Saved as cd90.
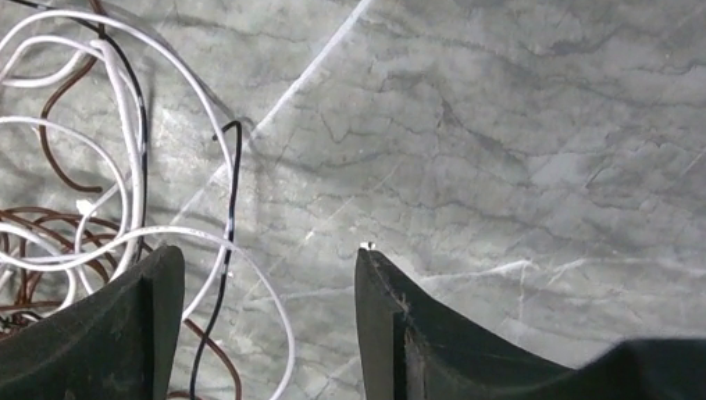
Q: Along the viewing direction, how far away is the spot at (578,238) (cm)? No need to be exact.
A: 18
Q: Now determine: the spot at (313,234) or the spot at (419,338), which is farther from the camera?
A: spot at (313,234)
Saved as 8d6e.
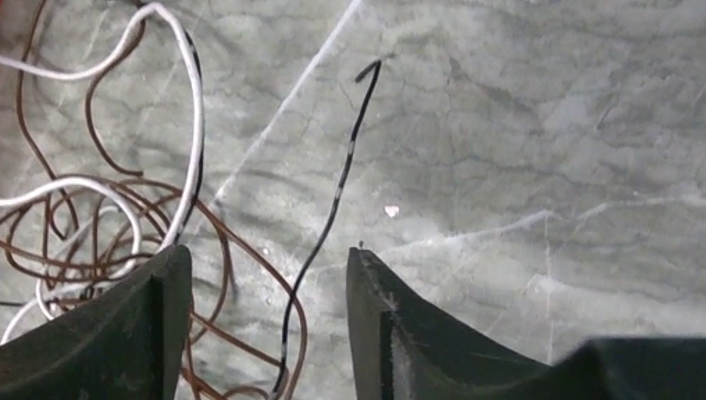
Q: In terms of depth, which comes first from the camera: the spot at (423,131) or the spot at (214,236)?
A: spot at (423,131)
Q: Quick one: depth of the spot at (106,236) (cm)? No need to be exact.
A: 23
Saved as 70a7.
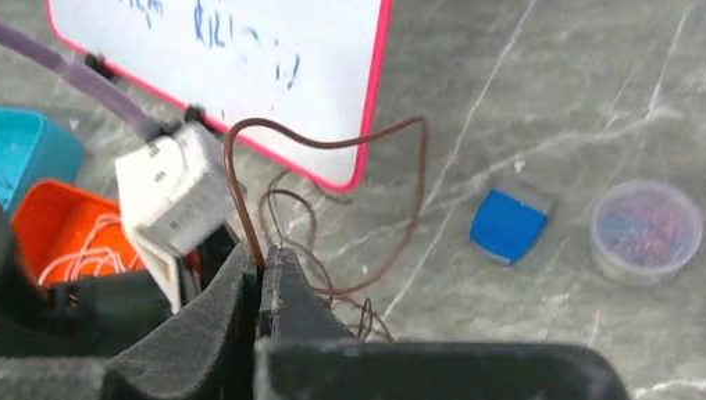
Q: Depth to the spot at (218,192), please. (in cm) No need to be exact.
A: 24
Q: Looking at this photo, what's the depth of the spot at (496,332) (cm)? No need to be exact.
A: 43
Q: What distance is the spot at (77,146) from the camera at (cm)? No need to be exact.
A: 57
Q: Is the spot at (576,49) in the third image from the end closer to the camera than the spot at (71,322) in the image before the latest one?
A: no
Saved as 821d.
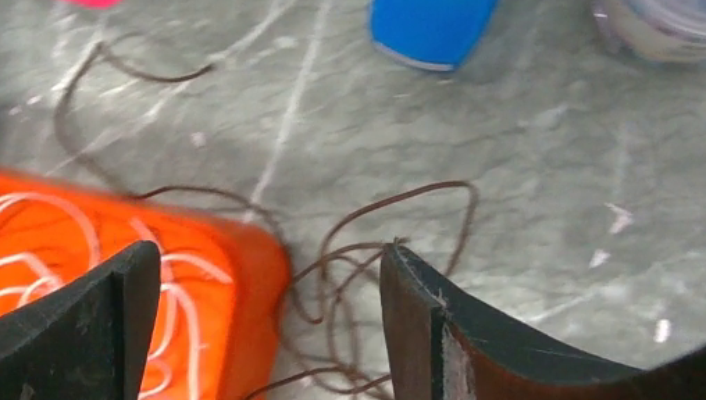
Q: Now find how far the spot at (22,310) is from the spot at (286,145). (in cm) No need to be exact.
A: 15
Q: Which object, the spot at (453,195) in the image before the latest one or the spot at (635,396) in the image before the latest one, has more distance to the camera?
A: spot at (453,195) in the image before the latest one
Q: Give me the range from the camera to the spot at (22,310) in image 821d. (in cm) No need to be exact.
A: 10
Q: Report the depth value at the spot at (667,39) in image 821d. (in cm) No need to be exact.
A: 19
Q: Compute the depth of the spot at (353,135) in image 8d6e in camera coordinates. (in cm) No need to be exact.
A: 19
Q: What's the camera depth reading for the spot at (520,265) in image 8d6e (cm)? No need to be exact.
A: 19
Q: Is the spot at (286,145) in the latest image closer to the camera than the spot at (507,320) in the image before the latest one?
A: yes
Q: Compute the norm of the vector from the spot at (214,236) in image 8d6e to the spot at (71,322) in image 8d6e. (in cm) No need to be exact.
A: 12
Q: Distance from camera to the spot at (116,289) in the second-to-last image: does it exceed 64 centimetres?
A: no
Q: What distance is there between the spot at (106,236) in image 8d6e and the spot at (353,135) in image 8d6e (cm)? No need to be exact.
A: 11
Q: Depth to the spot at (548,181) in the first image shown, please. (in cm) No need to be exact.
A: 17
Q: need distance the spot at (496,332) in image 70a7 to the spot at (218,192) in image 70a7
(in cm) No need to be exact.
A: 26
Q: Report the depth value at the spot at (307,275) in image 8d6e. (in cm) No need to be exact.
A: 21
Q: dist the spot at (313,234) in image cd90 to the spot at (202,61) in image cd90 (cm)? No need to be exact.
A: 6
